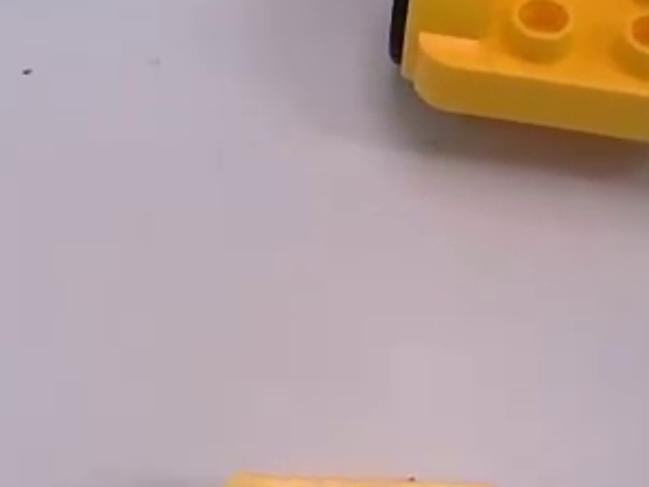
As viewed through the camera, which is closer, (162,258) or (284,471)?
(284,471)

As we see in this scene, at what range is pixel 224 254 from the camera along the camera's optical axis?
0.134 metres

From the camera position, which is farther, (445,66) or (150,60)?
(150,60)

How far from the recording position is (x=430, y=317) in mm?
126

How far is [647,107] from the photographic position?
0.121 metres

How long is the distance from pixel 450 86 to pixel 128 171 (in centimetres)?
5.6

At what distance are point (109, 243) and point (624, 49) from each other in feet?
0.274

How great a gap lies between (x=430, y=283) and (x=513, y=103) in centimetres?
3.0

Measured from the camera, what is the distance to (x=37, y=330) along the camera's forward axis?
0.128m

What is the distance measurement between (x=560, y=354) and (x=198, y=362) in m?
0.054

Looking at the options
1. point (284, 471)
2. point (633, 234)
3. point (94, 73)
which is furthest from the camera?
point (94, 73)

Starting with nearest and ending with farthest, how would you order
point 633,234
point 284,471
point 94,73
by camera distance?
point 284,471 → point 633,234 → point 94,73

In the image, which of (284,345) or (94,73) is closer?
(284,345)

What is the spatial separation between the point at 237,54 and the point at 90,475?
82mm

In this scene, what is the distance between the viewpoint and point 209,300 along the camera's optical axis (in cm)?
13.0

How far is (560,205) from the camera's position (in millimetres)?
137

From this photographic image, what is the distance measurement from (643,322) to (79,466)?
0.086 meters

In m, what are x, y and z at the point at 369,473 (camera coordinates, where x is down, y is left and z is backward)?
(0.032, -0.006, -0.113)

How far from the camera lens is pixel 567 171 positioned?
14.1cm

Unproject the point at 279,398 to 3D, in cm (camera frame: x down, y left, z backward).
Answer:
(2.3, 0.7, -12.0)

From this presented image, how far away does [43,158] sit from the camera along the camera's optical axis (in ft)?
0.481

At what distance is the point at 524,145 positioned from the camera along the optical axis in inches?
5.69

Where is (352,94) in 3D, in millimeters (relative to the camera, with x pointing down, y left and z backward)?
(-26, -5, -152)
